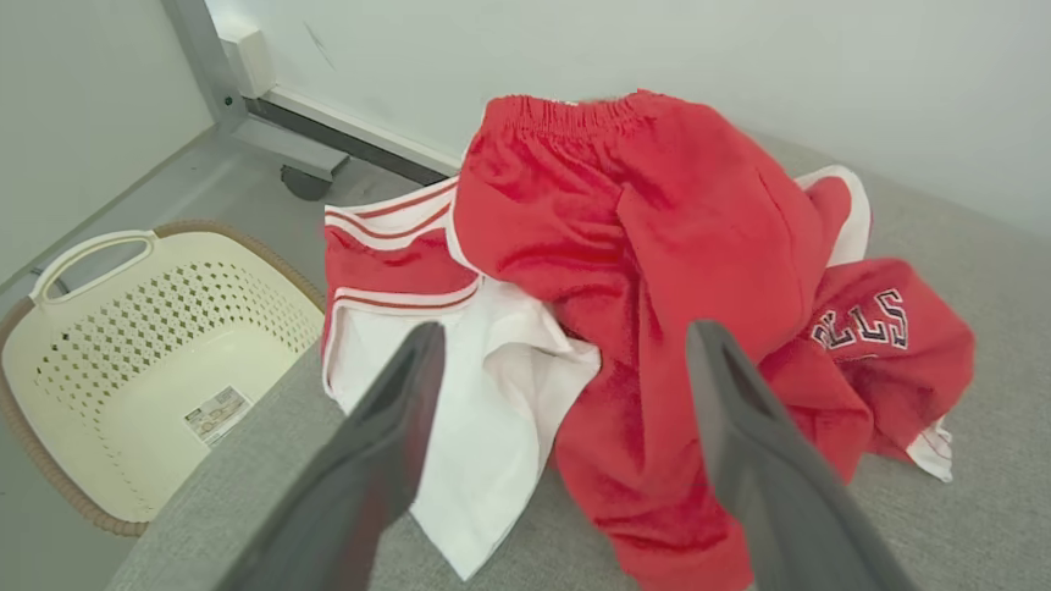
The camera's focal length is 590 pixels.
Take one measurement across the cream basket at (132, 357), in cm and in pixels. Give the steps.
Physical span ≈ 26.7 cm
Endpoints: (37, 464), (239, 239)
Apparent span = √((239 − 37)² + (464 − 239)²) = 302 px
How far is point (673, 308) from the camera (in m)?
0.186
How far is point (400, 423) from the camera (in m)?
0.085
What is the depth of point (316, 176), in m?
0.797
